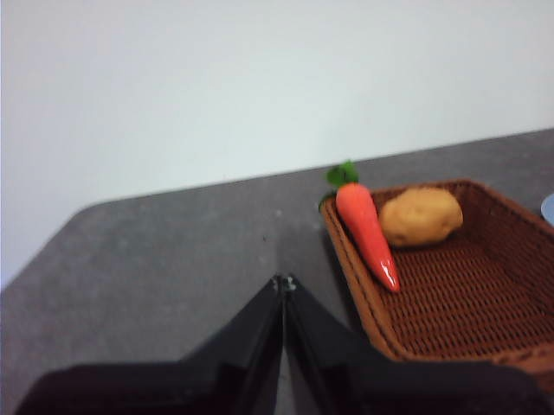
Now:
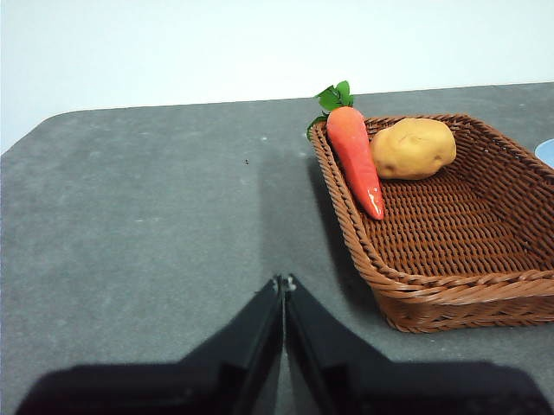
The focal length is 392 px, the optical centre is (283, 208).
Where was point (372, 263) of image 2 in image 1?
[390, 347]
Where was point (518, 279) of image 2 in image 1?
[532, 354]
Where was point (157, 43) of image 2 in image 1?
[175, 134]
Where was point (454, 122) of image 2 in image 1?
[458, 186]
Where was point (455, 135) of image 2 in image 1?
[460, 199]
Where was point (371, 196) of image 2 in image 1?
[385, 268]
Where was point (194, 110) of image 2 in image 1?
[212, 190]
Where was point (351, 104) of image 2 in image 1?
[356, 180]
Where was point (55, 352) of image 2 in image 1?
out of view
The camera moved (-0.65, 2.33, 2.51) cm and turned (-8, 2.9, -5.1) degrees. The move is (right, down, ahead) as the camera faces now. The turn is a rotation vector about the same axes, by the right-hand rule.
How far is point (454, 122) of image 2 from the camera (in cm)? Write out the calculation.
Same point in image 1: (458, 186)
Lens distortion: small
With the camera's turn undone = (458, 186) rotated by (8, -2.9, 5.1) degrees = (441, 146)
Parallax in y = 146 - 122 = 24 px
Pixels from centre = 146 - 208 = -62 px
Depth = (focal length * move down - pixels from centre * move ahead) / parallax = (392 * 2.33 - (-62) * 2.51) / 24 = (913.36 - (-155.62)) / 24 = 1068.98 / 24 = 44.5 cm
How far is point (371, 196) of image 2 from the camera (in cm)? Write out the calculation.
Same point in image 1: (385, 268)
Lens distortion: small
With the camera's turn undone = (385, 268) rotated by (8, -2.9, 5.1) degrees = (360, 220)
Parallax in y = 220 - 196 = 24 px
Pixels from centre = 220 - 208 = 12 px
Depth = (focal length * move down - pixels from centre * move ahead) / parallax = (392 * 2.33 - 12 * 2.51) / 24 = (913.36 - 30.12) / 24 = 883.24 / 24 = 36.8 cm
